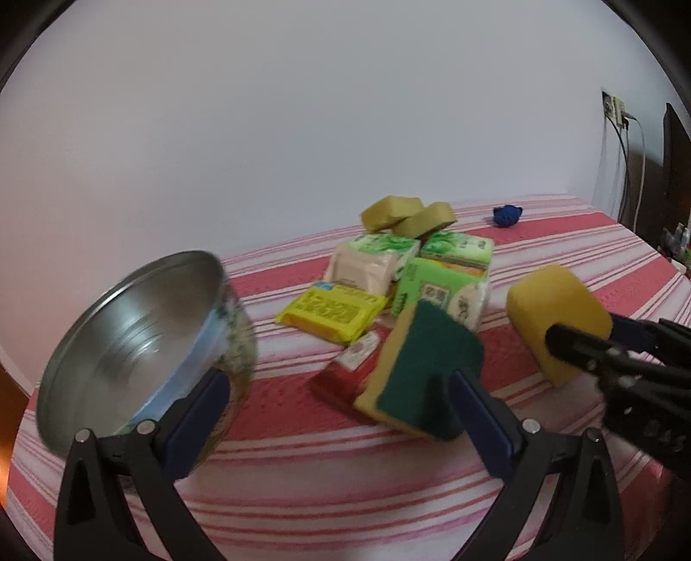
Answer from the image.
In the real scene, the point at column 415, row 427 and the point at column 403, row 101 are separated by 15.9 inches, point to point.
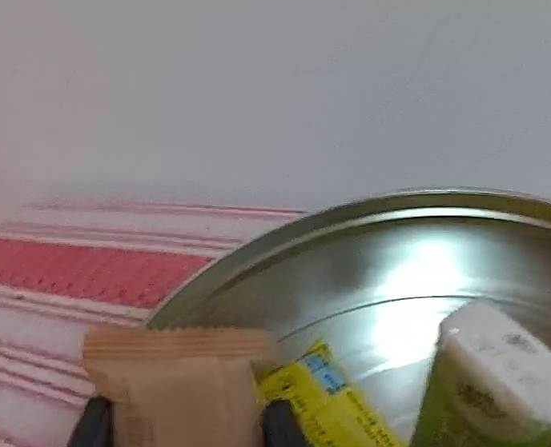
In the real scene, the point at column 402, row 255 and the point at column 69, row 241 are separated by 9.7 inches, point to point.
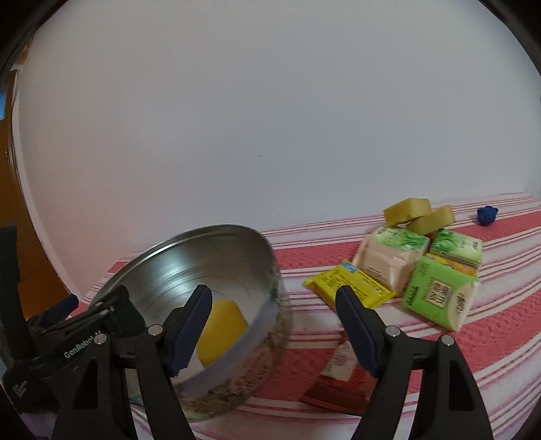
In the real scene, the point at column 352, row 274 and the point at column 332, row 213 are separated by 7.7 inches, point to point.
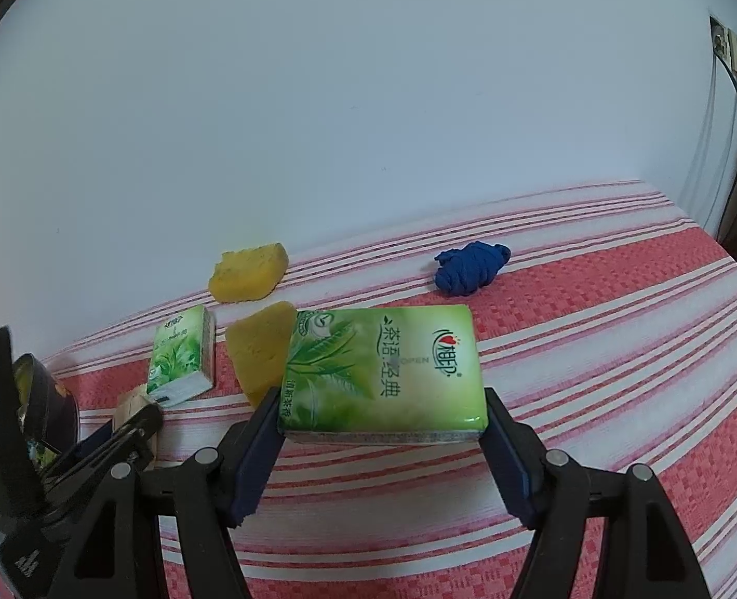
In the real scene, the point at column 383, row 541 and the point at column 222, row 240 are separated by 11.2 inches, point to point.
